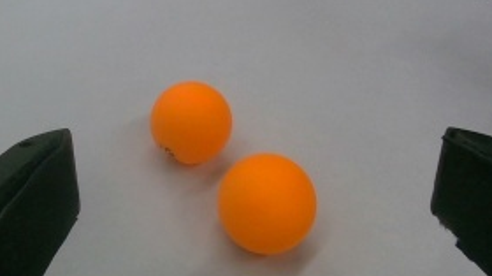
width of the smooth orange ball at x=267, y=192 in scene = 0.037 metres
